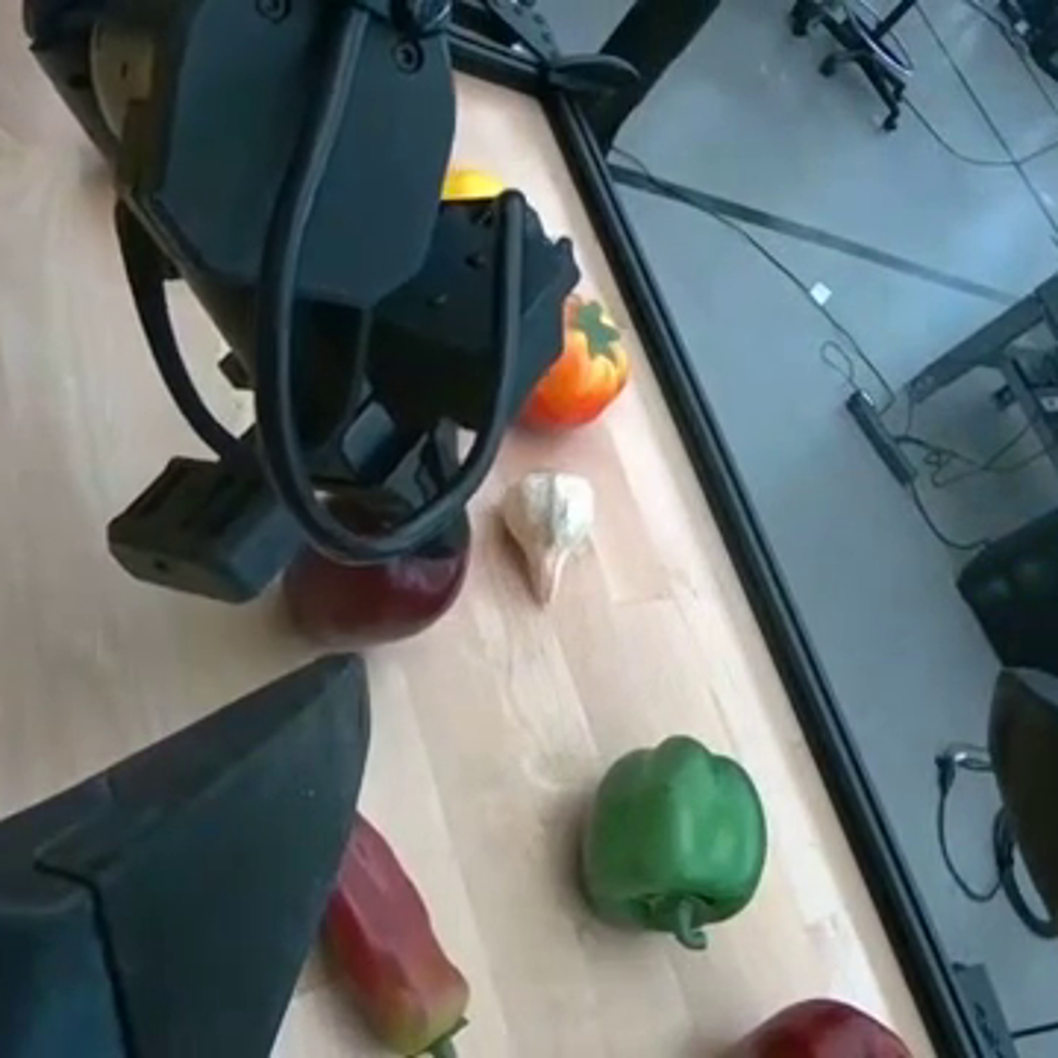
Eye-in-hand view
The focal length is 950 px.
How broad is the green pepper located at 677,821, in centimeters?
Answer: 7.8 cm.
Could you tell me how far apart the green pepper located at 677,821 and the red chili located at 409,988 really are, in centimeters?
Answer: 12.7 cm.
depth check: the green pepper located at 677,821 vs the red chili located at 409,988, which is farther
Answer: The green pepper.
